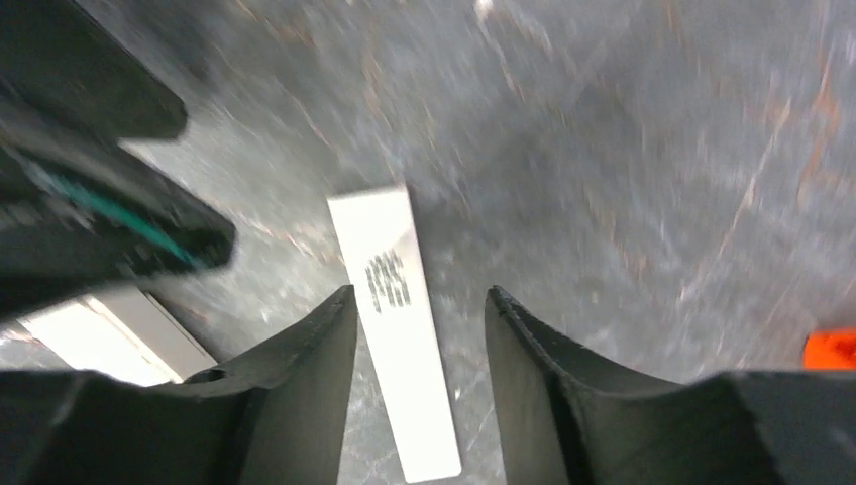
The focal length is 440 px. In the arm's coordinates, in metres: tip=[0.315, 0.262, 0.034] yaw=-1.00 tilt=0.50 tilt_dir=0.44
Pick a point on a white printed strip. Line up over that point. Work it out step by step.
White printed strip: pixel (372, 216)
Going straight down, the gripper lands at: (417, 264)
Error right in the picture ≈ -0.016 m
Error up in the picture ≈ 0.019 m
Picture right, in the arm's axes = (cos(yaw), sin(yaw)) = (cos(-1.00), sin(-1.00)) = (0.540, -0.841)
Picture up, in the arm's axes = (-sin(yaw), cos(yaw)) = (0.841, 0.540)
Move = error right · picture right + error up · picture up = -0.016 · (0.540, -0.841) + 0.019 · (0.841, 0.540) = (0.007, 0.024) m
Target = tip + move = (0.315, 0.262) + (0.007, 0.024) = (0.322, 0.286) m
Length of the move = √(0.007² + 0.024²) = 0.025 m
Lined up already (within 0.02 m)? 0.025 ≥ 0.02, so no
